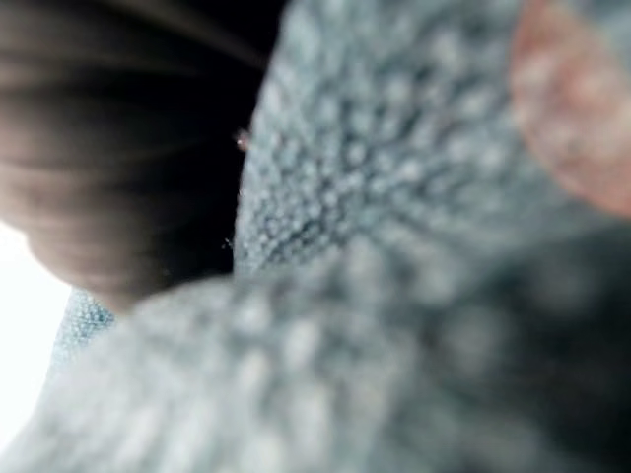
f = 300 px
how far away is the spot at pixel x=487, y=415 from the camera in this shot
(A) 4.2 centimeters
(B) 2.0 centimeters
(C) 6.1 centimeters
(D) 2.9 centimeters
A
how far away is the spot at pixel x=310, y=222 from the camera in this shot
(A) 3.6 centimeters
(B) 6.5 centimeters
B
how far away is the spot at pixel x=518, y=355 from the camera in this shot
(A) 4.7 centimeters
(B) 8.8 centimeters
A
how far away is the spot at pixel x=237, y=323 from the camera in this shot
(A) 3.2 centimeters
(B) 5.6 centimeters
B
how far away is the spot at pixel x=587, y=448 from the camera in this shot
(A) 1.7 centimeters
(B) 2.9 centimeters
B
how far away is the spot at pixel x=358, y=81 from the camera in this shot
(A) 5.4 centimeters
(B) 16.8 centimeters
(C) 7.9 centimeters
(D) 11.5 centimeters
A
